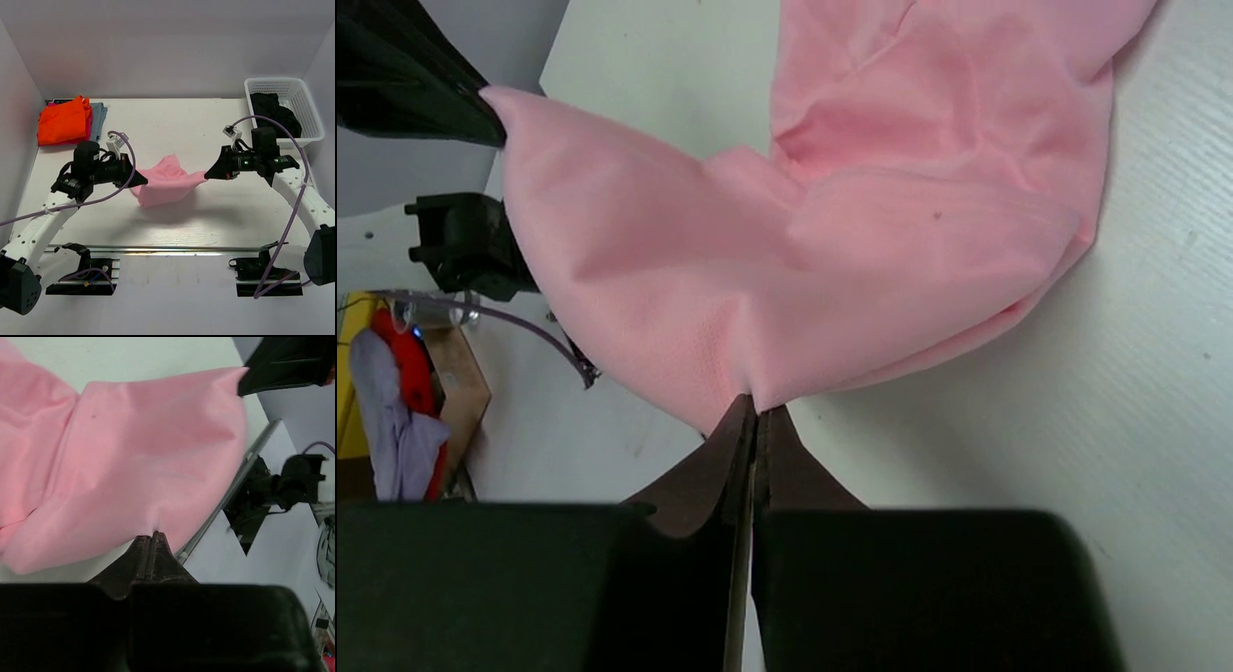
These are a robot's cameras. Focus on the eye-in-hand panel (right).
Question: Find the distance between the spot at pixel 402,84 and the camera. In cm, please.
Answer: 22.9

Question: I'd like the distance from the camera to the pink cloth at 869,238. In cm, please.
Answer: 25.8

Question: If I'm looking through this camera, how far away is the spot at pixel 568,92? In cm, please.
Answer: 63.8

